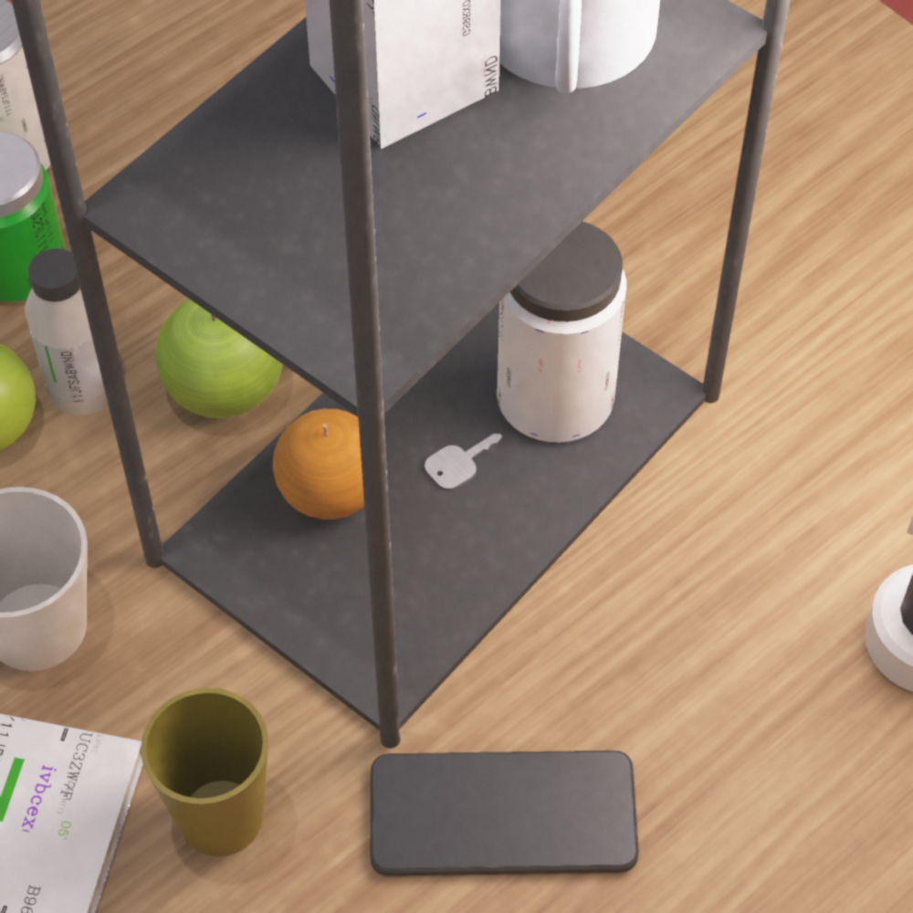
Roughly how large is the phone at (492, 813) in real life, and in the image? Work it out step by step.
Actual span ~ 14.7 cm
Endpoints: (370, 815), (636, 811)
Apparent span = sqrt((636 - 370)**2 + (815 - 811)**2) = 266 px
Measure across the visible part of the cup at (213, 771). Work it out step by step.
Actual span ~ 6.3 cm
Endpoints: (143, 766), (265, 776)
Apparent span = sqrt((265 - 143)**2 + (776 - 766)**2) = 122 px
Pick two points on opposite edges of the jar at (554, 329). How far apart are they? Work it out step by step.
Actual span ~ 7.0 cm
Endpoints: (500, 324), (620, 337)
Apparent span = sqrt((620 - 500)**2 + (337 - 324)**2) = 121 px
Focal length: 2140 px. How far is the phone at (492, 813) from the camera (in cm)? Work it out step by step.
Depth = focal length * actual span / apparent span = 2140 * 14.7 / 266 = 118.3 cm
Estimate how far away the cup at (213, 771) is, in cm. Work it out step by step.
Depth = focal length * actual span / apparent span = 2140 * 6.3 / 122 = 110.5 cm
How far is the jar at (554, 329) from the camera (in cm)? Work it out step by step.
Depth = focal length * actual span / apparent span = 2140 * 7.0 / 121 = 123.8 cm
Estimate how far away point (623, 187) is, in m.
1.447
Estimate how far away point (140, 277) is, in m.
1.405
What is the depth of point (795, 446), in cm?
133.1
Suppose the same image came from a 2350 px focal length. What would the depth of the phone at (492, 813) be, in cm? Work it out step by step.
Depth = focal length * actual span / apparent span = 2350 * 14.7 / 266 = 129.9 cm
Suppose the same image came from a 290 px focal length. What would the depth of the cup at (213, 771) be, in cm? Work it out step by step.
Depth = focal length * actual span / apparent span = 290 * 6.3 / 122 = 15.0 cm
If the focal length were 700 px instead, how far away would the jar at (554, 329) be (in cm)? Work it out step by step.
Depth = focal length * actual span / apparent span = 700 * 7.0 / 121 = 40.5 cm
